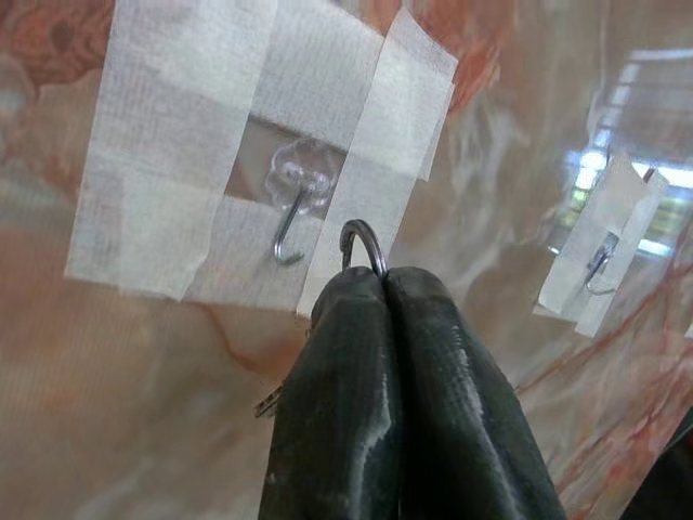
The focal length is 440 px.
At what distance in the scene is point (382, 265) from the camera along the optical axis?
10.5 centimetres

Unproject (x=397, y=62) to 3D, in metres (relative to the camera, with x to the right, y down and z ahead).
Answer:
(0.016, -0.061, 0.137)

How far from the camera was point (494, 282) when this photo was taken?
217 mm

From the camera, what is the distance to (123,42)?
0.097m

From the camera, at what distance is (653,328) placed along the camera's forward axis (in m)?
0.373

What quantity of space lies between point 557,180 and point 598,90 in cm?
4.5

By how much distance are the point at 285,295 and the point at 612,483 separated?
1.839 feet

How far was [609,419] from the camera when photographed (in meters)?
0.408

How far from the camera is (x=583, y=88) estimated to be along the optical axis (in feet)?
0.650

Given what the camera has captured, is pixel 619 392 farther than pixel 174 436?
Yes

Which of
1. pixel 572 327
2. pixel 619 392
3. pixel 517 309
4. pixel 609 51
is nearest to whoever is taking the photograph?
pixel 609 51

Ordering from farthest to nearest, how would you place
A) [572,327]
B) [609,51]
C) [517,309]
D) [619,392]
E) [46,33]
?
[619,392]
[572,327]
[517,309]
[609,51]
[46,33]

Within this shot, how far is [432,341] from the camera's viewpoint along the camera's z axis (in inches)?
2.59

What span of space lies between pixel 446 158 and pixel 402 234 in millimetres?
33

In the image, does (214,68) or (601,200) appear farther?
(601,200)

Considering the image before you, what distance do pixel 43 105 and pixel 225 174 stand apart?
4.3cm

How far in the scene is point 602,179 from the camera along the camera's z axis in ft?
0.769

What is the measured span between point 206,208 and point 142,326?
39mm

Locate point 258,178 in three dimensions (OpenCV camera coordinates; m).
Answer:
(-0.025, -0.023, 0.127)

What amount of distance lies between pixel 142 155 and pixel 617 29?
212 mm

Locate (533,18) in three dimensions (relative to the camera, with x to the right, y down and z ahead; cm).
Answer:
(7.1, -9.0, 16.4)

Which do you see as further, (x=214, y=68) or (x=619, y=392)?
(x=619, y=392)

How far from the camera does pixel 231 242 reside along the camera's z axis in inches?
5.14
